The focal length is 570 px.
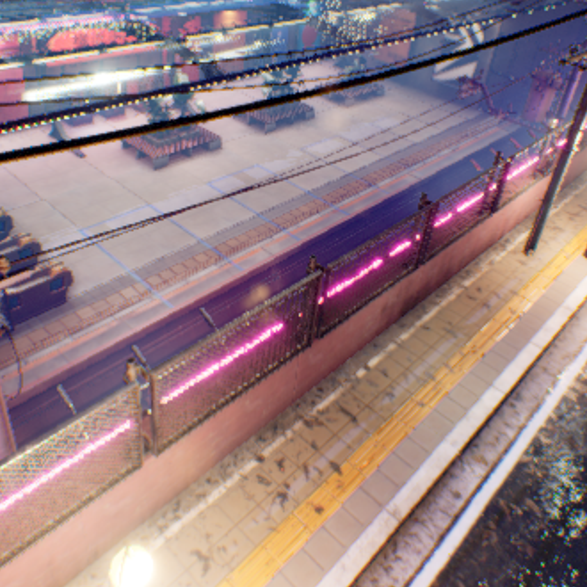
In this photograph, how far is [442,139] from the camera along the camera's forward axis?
102 feet

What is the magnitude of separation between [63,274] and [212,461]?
12.1 meters

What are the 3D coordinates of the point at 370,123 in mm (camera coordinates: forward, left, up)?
(31851, -4458, 9937)

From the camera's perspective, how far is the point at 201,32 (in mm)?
18685

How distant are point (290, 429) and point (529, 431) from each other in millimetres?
3447

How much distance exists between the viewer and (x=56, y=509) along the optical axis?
17.2 feet

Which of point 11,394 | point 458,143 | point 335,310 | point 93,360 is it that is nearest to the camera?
point 335,310

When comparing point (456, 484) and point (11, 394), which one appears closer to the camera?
point (456, 484)

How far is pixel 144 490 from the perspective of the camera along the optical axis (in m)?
6.27

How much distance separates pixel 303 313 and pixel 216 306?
41.0ft

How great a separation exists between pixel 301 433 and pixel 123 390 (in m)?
3.23

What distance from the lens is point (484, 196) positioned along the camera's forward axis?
10355 millimetres

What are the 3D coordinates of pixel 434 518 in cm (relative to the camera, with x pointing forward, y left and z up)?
(725, -169, -263)

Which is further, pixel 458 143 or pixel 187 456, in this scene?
pixel 458 143

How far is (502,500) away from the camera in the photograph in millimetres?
7541

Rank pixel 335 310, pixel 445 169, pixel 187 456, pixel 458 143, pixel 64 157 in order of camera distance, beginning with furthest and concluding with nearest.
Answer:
pixel 458 143, pixel 445 169, pixel 64 157, pixel 335 310, pixel 187 456

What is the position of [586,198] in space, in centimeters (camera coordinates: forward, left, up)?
(1384, -721, 241)

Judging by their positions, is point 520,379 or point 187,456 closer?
point 187,456

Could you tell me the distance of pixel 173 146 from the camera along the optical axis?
2567 centimetres

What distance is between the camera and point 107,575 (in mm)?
6178

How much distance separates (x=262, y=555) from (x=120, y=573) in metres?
2.94

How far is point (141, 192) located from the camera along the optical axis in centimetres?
2341

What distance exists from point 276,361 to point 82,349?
36.9 feet
